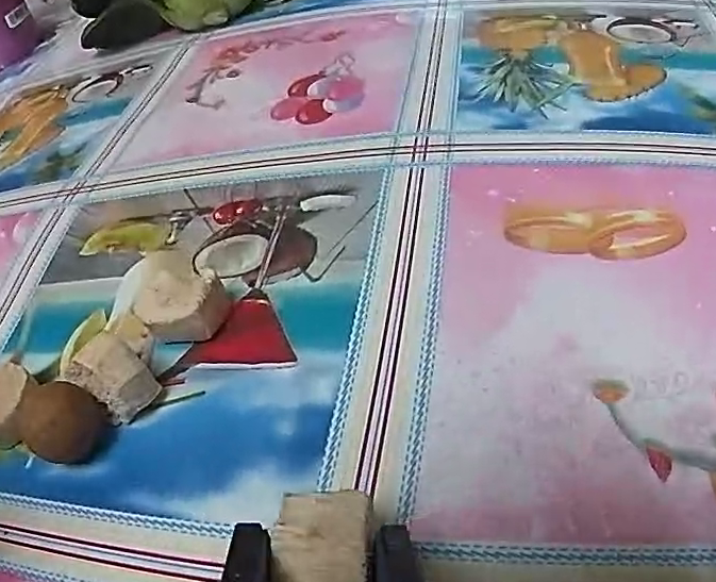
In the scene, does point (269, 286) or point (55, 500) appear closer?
point (55, 500)

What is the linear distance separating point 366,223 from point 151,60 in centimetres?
22.6

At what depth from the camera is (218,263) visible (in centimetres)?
20.3

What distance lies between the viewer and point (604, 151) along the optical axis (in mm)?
207

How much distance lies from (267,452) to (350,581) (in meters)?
0.050

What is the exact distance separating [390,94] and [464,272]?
0.109 m

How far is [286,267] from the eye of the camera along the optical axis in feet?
0.638

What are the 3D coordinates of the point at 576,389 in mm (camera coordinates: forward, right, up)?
(145, 51, -22)

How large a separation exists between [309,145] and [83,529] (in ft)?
0.514

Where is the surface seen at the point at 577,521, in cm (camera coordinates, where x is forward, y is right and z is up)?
(12.3, 4.6, -4.6)

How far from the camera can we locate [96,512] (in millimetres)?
146

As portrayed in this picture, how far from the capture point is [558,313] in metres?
0.162

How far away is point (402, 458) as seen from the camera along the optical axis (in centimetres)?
14.2

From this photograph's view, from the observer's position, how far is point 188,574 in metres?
0.130

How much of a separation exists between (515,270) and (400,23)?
188mm

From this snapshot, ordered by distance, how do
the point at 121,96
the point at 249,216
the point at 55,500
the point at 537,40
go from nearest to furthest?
the point at 55,500
the point at 249,216
the point at 537,40
the point at 121,96

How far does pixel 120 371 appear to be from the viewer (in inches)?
6.13

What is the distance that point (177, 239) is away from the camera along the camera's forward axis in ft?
0.707

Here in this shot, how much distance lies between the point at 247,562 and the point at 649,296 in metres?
0.120

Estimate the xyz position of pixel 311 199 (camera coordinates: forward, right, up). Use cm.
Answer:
(21.4, -1.5, 3.0)

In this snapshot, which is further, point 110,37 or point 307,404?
point 110,37

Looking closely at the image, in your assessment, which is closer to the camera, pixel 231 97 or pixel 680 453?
pixel 680 453

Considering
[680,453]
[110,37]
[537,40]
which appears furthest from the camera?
[110,37]
